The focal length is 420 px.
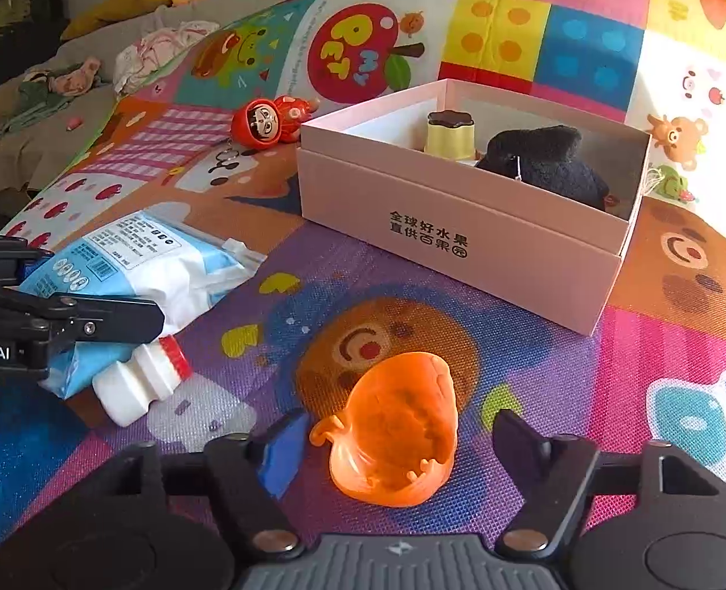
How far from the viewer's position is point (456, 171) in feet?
0.646

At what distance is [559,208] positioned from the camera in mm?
173

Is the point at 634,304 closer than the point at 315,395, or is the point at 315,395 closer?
the point at 315,395

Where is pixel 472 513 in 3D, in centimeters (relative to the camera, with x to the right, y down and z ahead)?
(3.9, 7.9, 13.6)

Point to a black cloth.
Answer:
[549,164]

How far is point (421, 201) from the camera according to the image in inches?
8.53

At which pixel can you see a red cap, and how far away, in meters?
(175, 357), 0.171 meters

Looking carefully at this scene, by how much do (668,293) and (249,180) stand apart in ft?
1.091

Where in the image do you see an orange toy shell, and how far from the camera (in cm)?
[395, 432], 12.5 cm

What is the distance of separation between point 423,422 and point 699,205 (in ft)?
1.315

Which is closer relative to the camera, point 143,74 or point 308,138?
point 308,138

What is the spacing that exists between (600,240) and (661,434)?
3.70 inches

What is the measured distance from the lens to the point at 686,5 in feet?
0.878

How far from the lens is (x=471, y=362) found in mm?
191

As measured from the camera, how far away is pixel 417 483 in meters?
0.113

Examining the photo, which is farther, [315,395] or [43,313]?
[315,395]

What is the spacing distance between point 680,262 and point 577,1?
0.294 meters

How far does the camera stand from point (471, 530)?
131 mm

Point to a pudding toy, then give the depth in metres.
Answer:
(446, 133), 0.318 metres

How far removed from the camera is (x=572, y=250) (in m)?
0.178

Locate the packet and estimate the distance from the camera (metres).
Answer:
(127, 261), 0.166 metres

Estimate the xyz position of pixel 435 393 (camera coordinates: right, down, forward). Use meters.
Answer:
(0.022, 0.030, 0.125)

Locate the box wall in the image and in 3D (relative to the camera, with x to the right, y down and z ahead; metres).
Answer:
[452,216], at (0.045, -0.040, 0.210)
